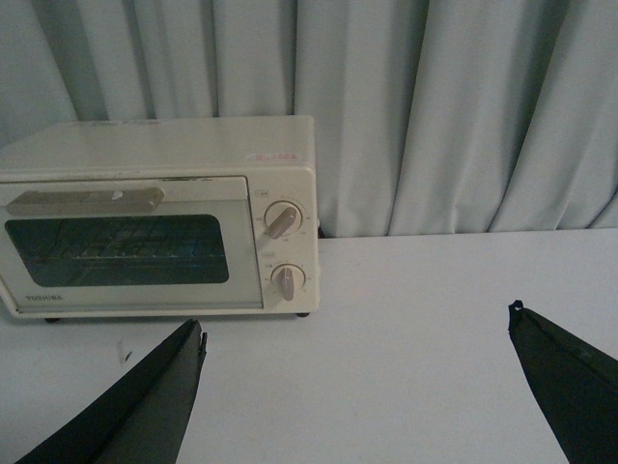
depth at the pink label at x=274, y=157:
377 mm
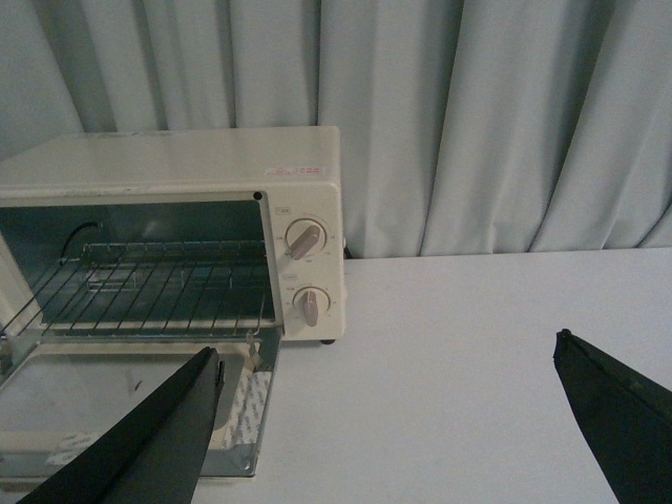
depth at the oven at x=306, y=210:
364 mm
